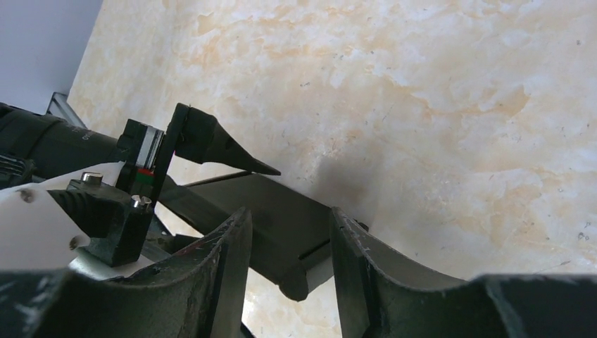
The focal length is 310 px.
the spot at pixel (325, 82) depth estimate: 279mm
Euclidean the spot at pixel (325, 82)–the spot at pixel (491, 39): 130mm
the spot at pixel (385, 181) observed depth: 238mm
